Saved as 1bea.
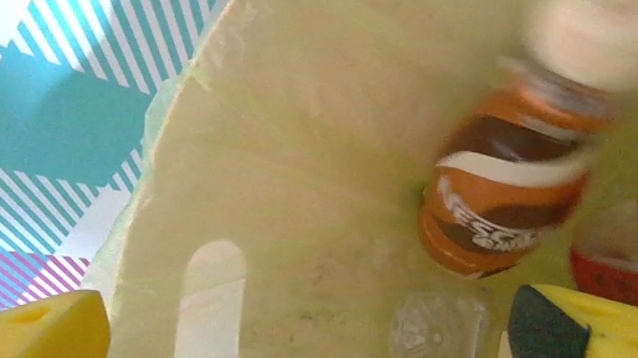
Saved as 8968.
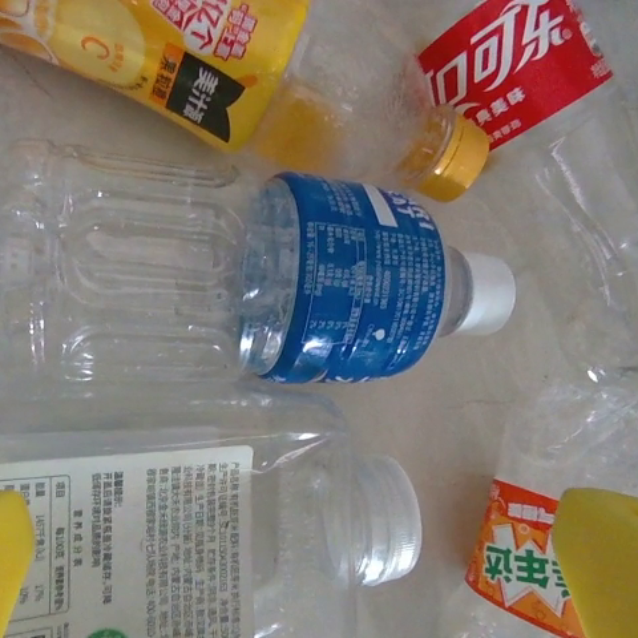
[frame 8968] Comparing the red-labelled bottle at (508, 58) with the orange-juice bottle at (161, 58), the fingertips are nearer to the orange-juice bottle.
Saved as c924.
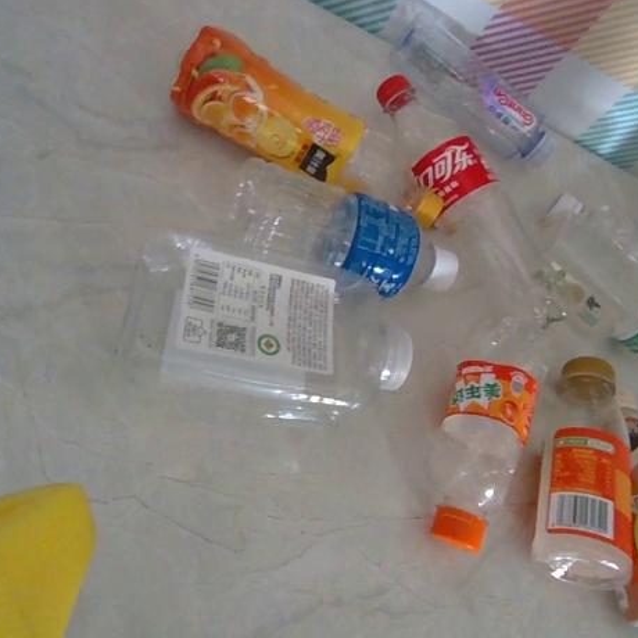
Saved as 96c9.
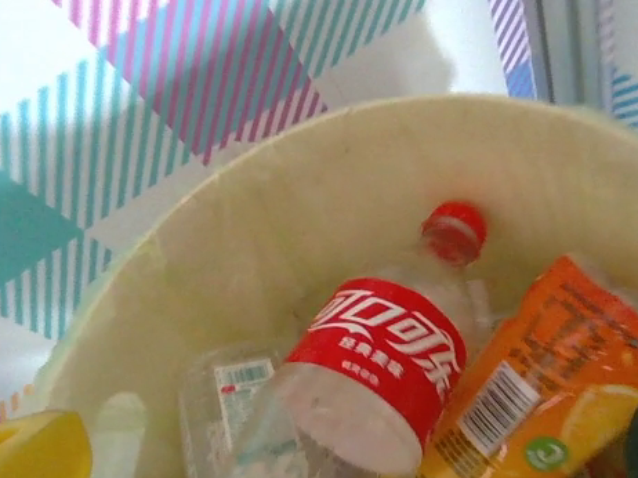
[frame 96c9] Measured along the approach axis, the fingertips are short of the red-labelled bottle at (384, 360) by 0.08 m.
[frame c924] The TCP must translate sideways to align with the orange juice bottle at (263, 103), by 0.06 m left.
